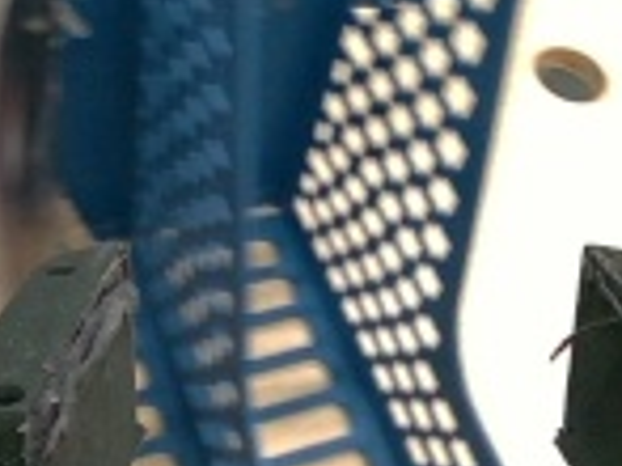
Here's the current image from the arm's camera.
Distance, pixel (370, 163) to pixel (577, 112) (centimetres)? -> 23.9 cm.
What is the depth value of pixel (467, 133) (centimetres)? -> 30.5 cm.
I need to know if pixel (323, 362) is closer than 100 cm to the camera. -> Yes.
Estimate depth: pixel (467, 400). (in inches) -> 13.5 in.
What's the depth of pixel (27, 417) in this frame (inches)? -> 2.8 in.
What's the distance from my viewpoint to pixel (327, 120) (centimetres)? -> 40.6 cm.
